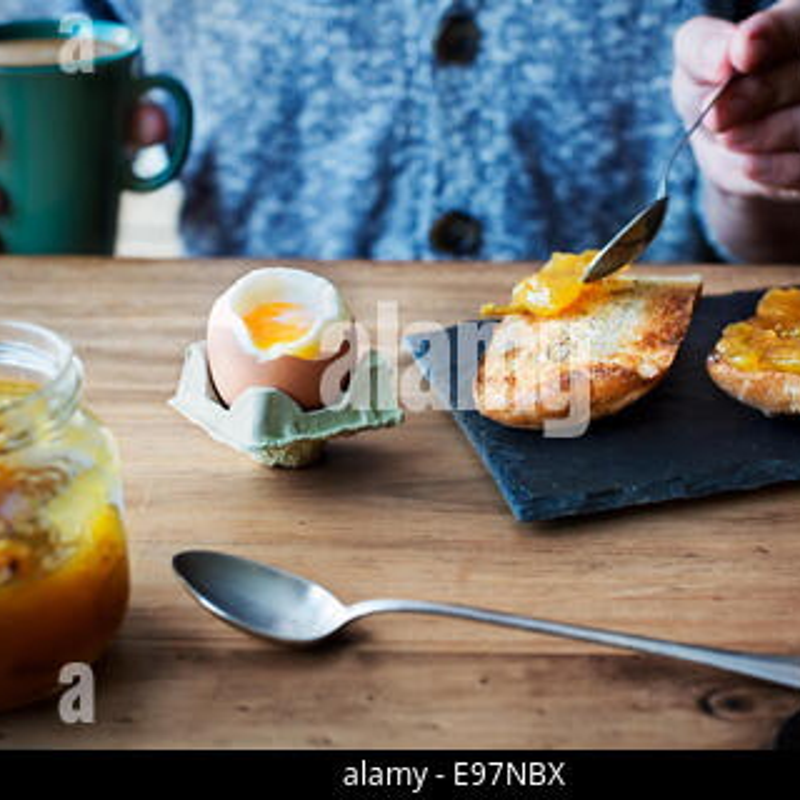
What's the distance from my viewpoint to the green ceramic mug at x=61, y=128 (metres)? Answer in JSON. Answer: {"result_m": 0.668}
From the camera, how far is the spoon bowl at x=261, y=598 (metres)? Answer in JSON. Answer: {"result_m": 0.489}
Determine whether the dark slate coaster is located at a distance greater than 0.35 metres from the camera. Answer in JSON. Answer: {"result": true}
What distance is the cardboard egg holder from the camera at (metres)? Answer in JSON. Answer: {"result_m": 0.534}
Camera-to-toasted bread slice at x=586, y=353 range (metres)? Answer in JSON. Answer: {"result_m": 0.586}
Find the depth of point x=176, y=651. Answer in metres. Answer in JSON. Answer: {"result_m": 0.477}
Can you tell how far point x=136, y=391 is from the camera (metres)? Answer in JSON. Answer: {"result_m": 0.604}
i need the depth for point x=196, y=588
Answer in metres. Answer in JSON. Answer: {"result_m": 0.492}
